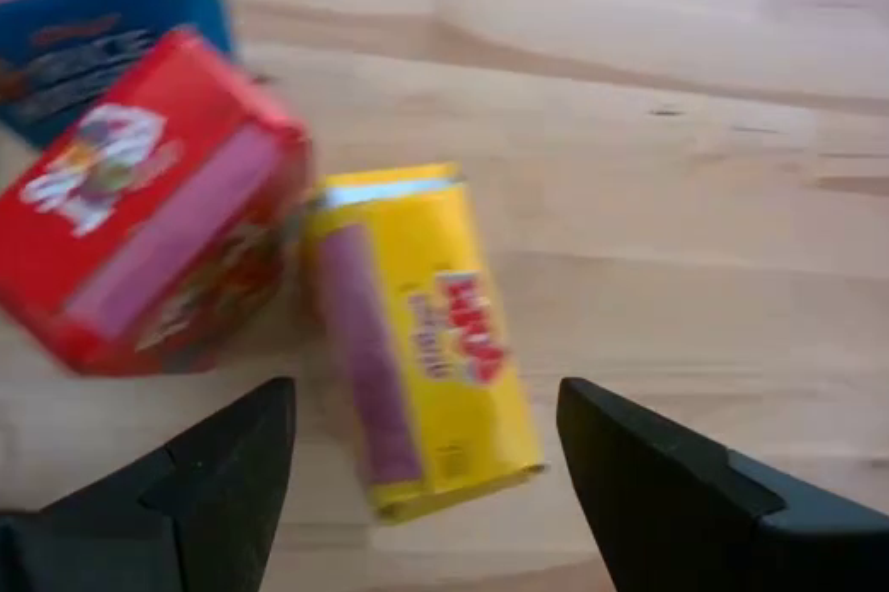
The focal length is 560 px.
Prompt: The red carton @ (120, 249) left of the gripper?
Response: Yep

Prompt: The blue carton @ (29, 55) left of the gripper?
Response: Yep

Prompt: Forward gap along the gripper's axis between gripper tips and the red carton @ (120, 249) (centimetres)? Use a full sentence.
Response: The approach depth from the fingertips to the red carton @ (120, 249) is about 1.5 cm.

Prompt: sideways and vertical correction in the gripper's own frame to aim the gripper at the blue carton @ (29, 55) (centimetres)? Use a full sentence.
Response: In the gripper's own frame, pointing the fingers straight at the blue carton @ (29, 55) calls for a shift of 9.9 cm to the left and 6.8 cm up.

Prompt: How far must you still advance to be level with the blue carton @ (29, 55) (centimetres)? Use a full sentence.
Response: Depth-wise, along the approach, the blue carton @ (29, 55) lies in front of the fingers by 5.4 cm.

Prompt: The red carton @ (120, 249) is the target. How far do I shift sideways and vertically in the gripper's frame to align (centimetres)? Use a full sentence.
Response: The alignment correction needed for the red carton @ (120, 249) in the gripper frame is 6.5 cm to the left and 2.8 cm up.

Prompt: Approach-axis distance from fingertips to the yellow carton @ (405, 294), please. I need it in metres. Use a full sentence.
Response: The yellow carton @ (405, 294) lies ahead of the gripper tips, along the gripper axis, by 0.020 m.

